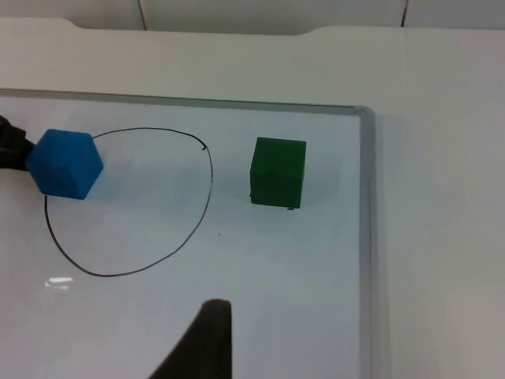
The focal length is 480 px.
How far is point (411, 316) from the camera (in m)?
0.40
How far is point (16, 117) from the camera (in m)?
0.60
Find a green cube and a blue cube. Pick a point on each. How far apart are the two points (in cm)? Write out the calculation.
Green cube: pixel (278, 171), depth ≈ 44.5 cm
Blue cube: pixel (65, 164), depth ≈ 46.2 cm
Difference across the image ≈ 20.3 cm
Depth difference = 46.2 - 44.5 = 1.7 cm
Distance = sqrt(difference across the image^2 + depth difference^2) = sqrt(20.3^2 + 1.7^2) = 20.4 cm
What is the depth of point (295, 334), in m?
0.39
